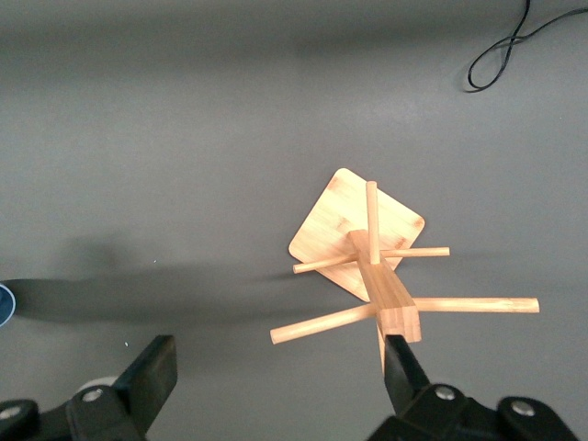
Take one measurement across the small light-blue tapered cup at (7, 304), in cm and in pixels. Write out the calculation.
Physical size ≈ 5.8 cm
Edges: (7, 288), (7, 321)
Size in pixels = 321 − 288 = 33 px
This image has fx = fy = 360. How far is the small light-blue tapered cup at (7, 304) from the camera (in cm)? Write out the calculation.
Distance from the camera = focal length × physical size ÷ size in pixels = 360 × 5.8 ÷ 33 = 63.3 cm
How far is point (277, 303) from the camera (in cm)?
59.5
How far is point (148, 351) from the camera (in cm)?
13.4
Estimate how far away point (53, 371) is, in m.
0.637
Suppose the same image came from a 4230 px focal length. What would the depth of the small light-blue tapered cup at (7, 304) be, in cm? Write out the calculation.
Distance from the camera = focal length × physical size ÷ size in pixels = 4230 × 5.8 ÷ 33 = 743.5 cm
